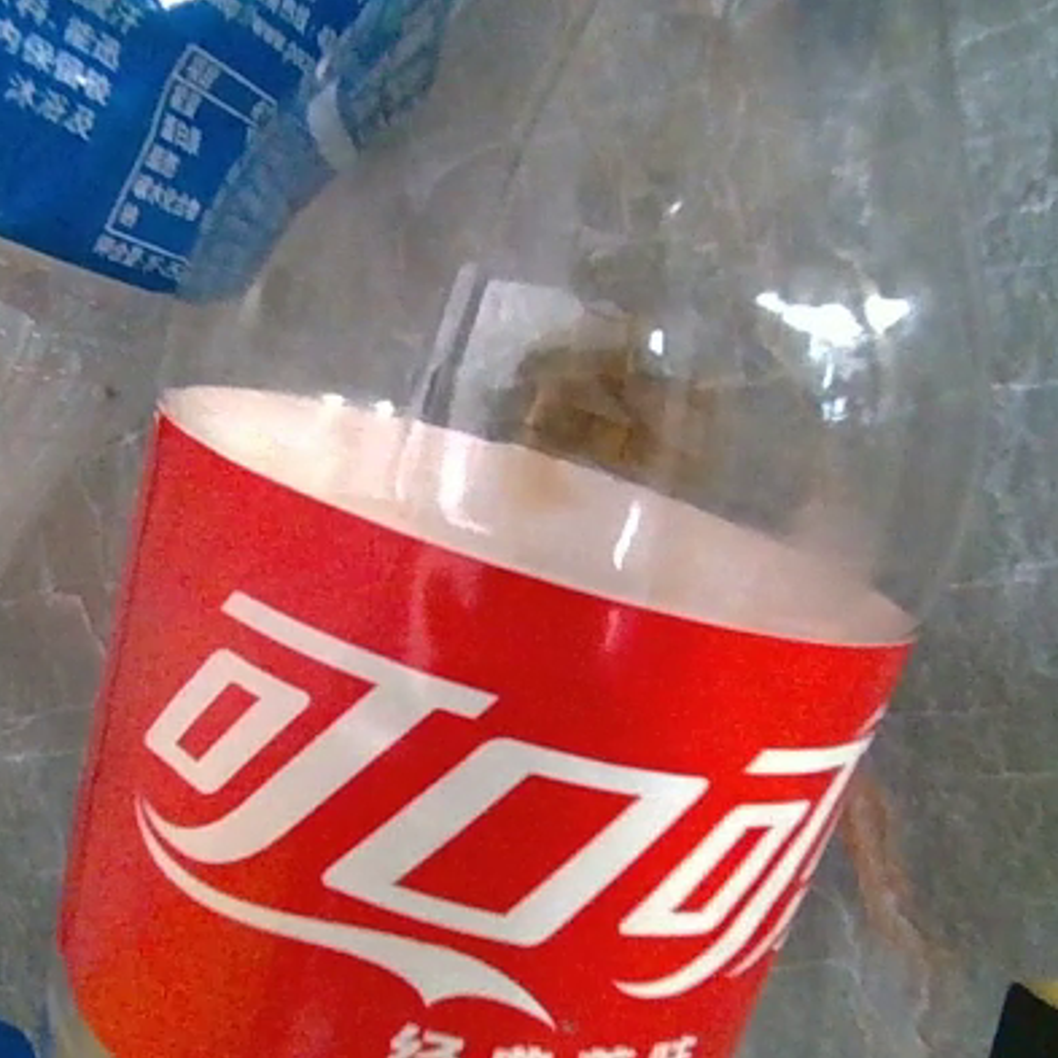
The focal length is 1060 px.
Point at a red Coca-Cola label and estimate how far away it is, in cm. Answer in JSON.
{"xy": [450, 833], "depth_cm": 6.1}
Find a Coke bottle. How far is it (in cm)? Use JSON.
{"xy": [563, 475], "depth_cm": 6.3}
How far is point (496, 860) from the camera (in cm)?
6.2
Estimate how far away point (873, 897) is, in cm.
11.8
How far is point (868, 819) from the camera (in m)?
0.12
